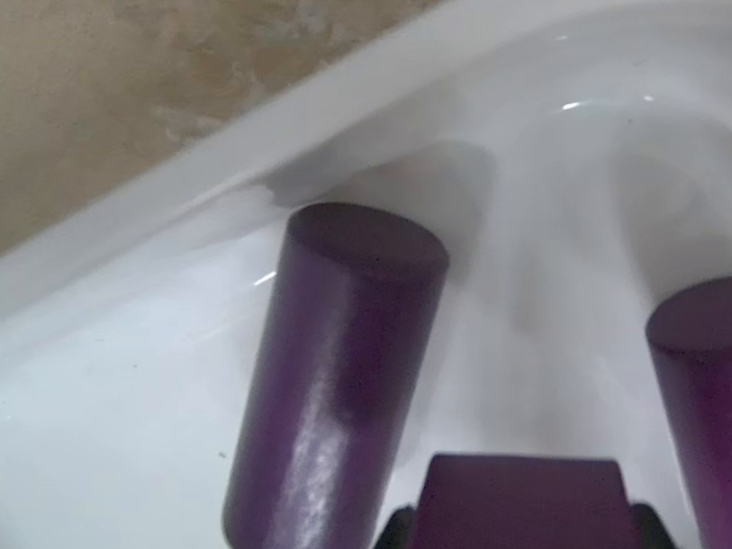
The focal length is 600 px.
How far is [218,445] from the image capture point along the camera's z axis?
15.7cm

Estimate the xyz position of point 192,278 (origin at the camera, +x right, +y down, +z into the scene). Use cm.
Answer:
(-3.5, 0.0, 14.5)

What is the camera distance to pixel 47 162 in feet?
0.494

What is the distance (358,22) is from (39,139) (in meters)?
0.075

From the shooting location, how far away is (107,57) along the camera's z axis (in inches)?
5.49

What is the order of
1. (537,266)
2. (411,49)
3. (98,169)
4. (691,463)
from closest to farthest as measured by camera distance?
(411,49)
(691,463)
(537,266)
(98,169)

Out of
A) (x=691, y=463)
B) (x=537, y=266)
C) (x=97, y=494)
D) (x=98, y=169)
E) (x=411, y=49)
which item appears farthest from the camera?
(x=97, y=494)

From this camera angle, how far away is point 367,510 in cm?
12.5

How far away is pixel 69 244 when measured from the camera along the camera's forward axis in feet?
0.237

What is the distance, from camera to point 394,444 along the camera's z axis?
0.122m

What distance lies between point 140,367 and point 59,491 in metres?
0.039

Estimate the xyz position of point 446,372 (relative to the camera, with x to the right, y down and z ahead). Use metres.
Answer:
(0.018, 0.020, 0.135)

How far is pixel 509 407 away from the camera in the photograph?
0.133 metres

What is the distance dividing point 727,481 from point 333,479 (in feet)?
0.224

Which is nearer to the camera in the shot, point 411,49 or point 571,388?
point 411,49

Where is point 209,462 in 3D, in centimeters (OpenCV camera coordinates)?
(-3.3, 3.9, 15.9)

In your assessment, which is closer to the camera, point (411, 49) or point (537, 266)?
point (411, 49)

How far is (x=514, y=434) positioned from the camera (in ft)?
0.443

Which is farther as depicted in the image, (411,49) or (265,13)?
(265,13)

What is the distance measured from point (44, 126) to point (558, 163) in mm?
110

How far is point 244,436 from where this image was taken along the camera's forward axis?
122 millimetres

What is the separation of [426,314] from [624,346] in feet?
0.145

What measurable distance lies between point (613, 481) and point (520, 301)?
47mm
